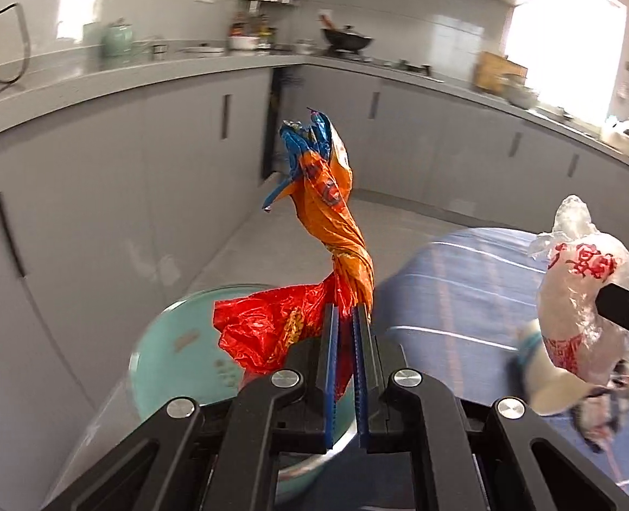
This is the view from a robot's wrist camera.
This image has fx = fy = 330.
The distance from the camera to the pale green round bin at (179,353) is 346 millimeters.
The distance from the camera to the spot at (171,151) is 770 millimeters.
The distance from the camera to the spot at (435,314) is 340 millimeters.
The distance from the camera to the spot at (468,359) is 291 millimeters.
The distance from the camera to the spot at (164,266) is 899 millimeters.
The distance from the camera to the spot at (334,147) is 153 millimeters.
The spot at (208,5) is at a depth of 1378 millimeters.
